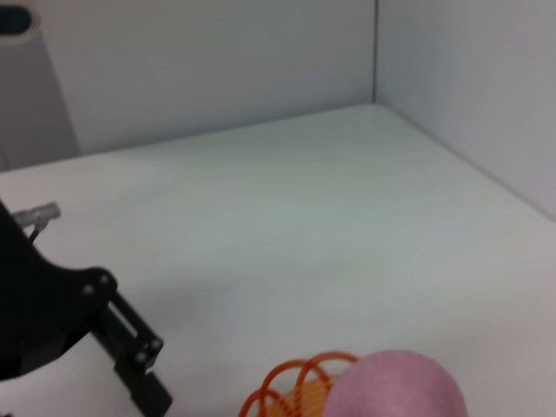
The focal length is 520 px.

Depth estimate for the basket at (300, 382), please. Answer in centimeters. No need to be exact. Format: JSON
{"result_cm": 30}

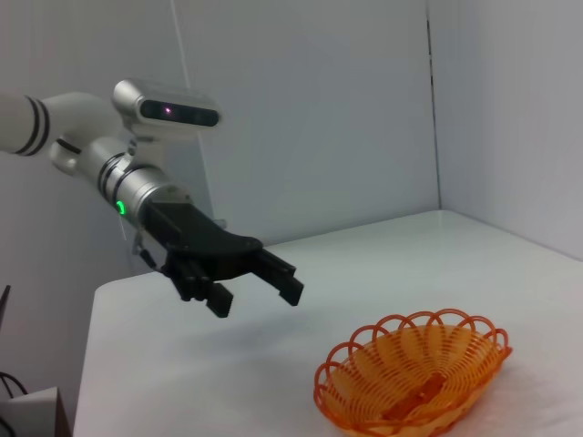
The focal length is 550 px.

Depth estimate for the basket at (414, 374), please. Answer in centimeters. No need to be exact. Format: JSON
{"result_cm": 48}

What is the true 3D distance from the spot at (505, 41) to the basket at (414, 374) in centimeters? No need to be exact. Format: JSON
{"result_cm": 46}

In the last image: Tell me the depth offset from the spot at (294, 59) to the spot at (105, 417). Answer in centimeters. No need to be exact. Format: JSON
{"result_cm": -38}

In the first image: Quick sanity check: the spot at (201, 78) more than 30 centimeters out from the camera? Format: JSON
{"result": true}

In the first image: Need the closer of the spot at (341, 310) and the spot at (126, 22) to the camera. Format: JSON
{"result": "spot at (341, 310)"}

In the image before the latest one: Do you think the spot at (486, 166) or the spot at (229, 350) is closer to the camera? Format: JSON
{"result": "spot at (229, 350)"}

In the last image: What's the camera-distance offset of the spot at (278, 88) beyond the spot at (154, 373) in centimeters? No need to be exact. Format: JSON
{"result_cm": 32}

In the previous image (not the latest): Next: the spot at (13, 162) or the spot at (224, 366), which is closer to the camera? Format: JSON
{"result": "spot at (224, 366)"}

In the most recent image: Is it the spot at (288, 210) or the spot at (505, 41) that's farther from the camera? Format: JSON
{"result": "spot at (288, 210)"}

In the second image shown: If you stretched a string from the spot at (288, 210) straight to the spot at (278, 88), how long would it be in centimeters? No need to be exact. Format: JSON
{"result_cm": 20}

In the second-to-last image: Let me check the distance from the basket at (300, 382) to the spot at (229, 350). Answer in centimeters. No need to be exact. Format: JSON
{"result_cm": 8}

